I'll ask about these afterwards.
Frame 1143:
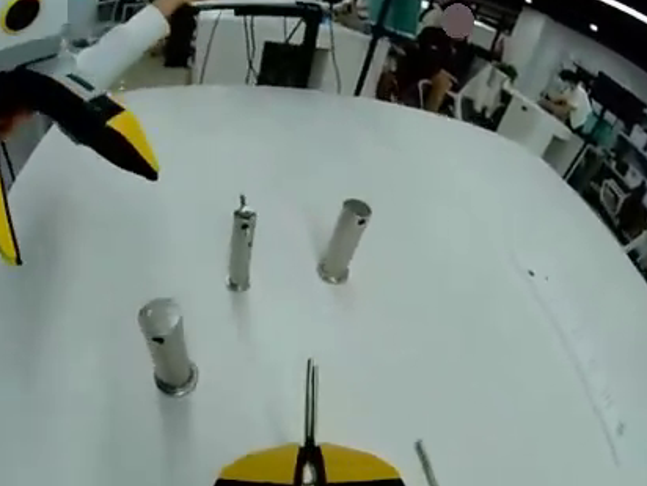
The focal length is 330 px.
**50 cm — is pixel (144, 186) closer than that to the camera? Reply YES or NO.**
YES

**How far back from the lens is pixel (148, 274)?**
21.2 cm

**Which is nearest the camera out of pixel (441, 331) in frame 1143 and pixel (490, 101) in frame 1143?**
pixel (441, 331) in frame 1143

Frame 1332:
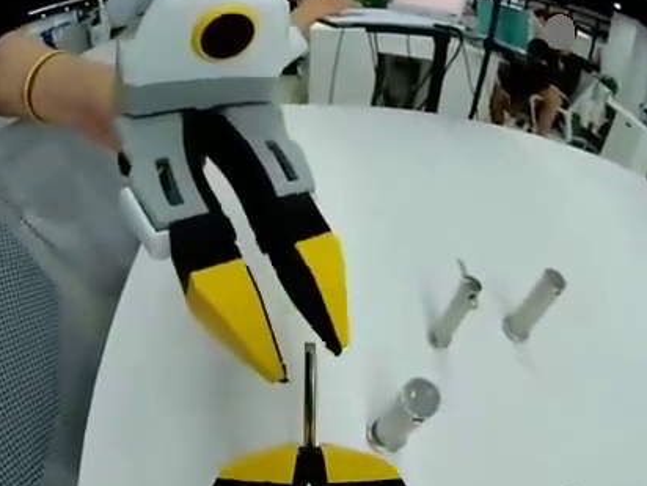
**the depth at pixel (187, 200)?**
11.8 cm

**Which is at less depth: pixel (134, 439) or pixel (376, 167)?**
pixel (134, 439)

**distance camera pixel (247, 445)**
16.0 cm

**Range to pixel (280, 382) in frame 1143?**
18.2 cm

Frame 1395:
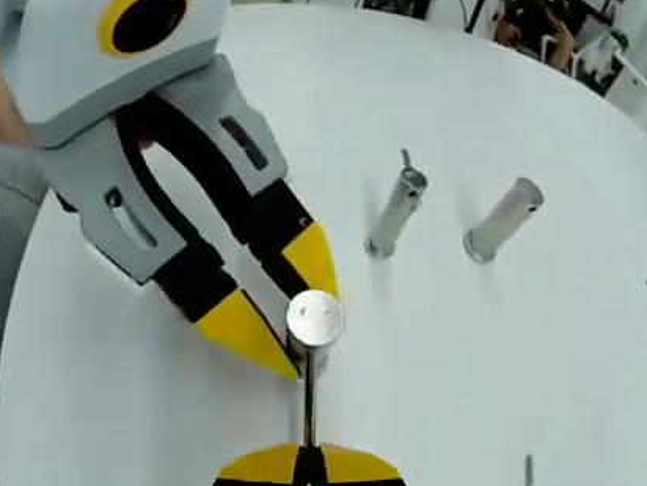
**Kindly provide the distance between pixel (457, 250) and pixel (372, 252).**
6.0 cm

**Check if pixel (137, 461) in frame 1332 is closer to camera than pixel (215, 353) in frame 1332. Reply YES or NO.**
YES

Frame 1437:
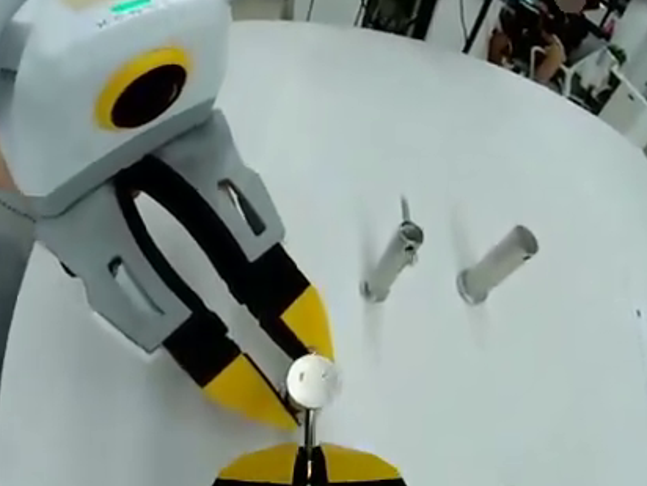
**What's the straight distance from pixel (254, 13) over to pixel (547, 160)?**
286.5 cm

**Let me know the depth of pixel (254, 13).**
232.8 cm

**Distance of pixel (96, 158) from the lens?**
7.6 cm

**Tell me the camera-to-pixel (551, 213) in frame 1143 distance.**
53.2 cm

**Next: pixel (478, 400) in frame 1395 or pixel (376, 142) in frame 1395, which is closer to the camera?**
pixel (478, 400) in frame 1395

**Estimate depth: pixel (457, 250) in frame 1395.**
20.6 cm

